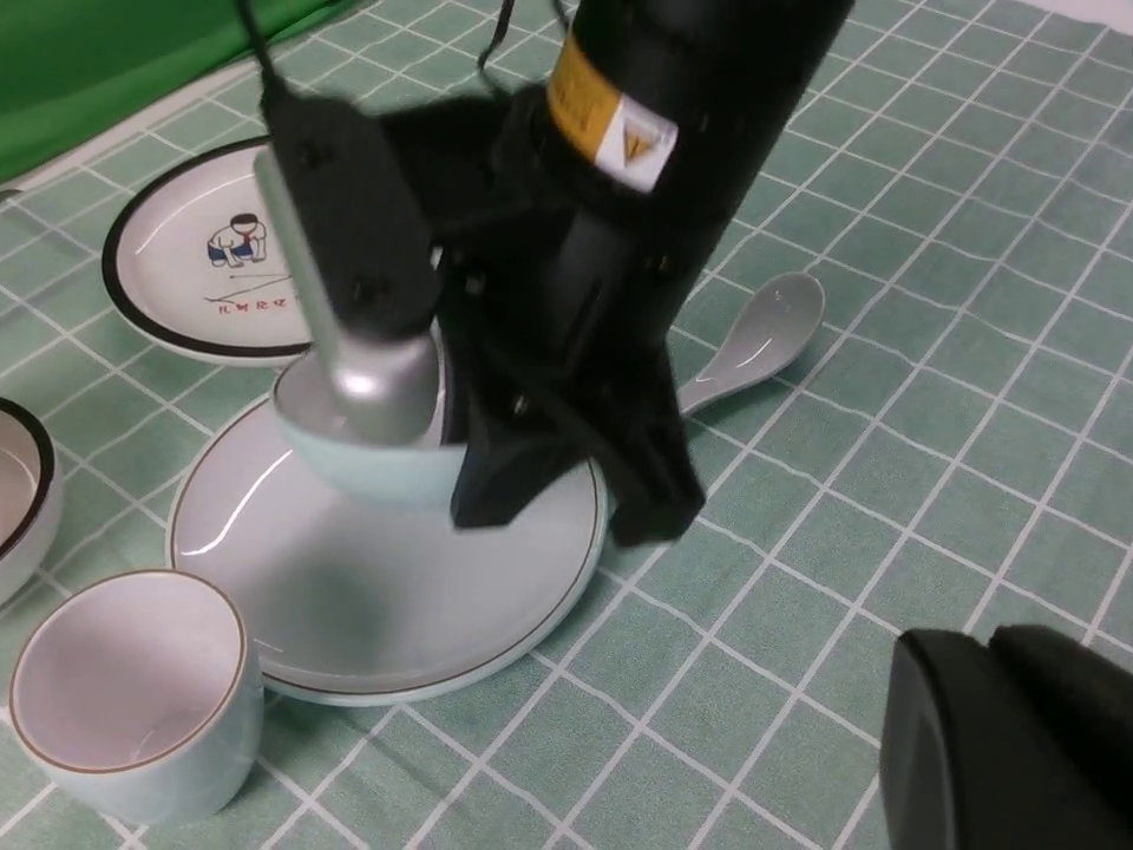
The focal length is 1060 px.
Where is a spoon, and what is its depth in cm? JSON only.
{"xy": [779, 316], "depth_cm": 52.0}
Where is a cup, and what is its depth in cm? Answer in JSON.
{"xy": [135, 704], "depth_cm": 38.4}
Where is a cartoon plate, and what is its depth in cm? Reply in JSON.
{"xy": [192, 263], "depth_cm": 57.2}
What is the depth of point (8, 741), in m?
0.400
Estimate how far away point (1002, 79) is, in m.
0.701
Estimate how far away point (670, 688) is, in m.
0.410
